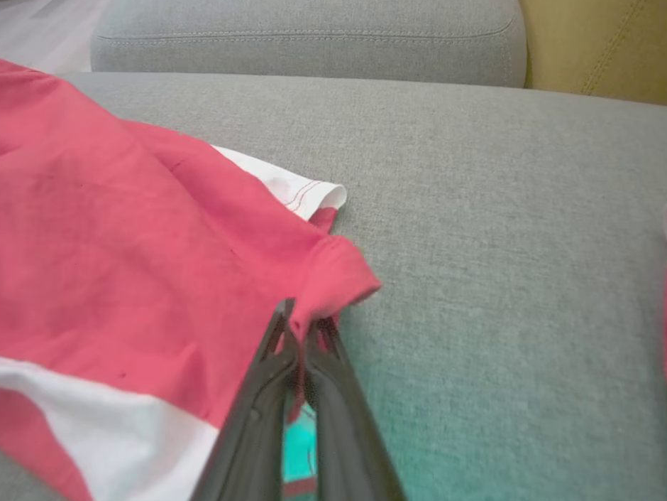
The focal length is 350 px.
Operator: Less than 10 inches from the camera: is that where the point at (211,201) is? Answer yes or no.
Robot: yes
Operator: Camera distance of the point at (9,389)?
Robot: 4.4 inches
Operator: From where this photo was taken, how far away is the point at (54,241)?
Robot: 5.2 inches
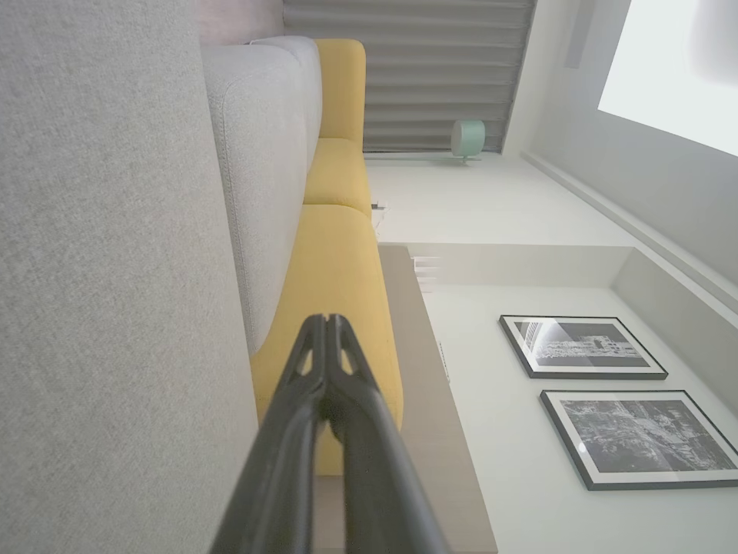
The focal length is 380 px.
Operator: Less than 80 inches from the camera: is that where the point at (409,160) is? Answer yes or no.
Robot: no
Operator: Camera distance of the point at (21,245)?
Robot: 5.2 inches
Operator: From where this photo was taken, how far away is the point at (577,435)?
Robot: 56.8 inches
